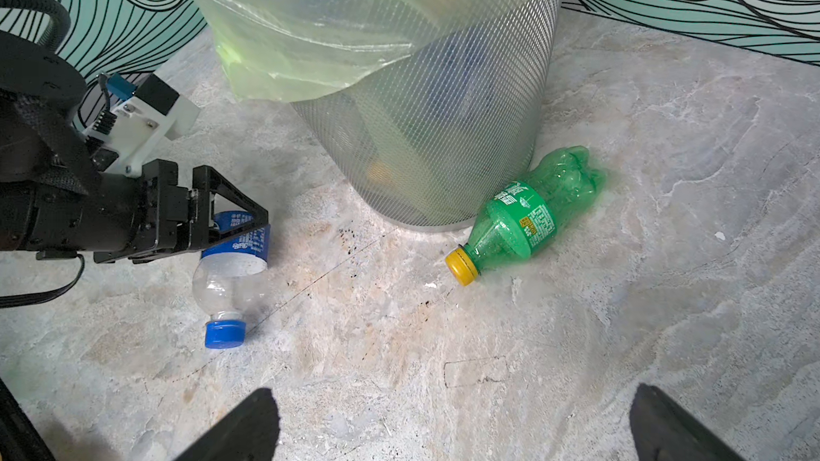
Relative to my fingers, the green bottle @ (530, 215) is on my right.
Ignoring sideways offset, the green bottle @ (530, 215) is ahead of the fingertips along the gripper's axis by 8 in.
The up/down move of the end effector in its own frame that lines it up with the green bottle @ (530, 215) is 2 in down.
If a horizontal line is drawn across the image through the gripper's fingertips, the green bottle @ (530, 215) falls above it.
